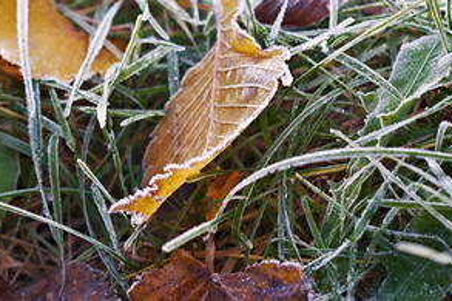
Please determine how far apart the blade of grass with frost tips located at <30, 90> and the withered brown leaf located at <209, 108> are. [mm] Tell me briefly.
Straight line: 42 mm.

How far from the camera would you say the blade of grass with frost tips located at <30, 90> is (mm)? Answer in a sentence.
It's 226 mm away.

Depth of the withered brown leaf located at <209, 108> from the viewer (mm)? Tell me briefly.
Estimated at 222 mm.

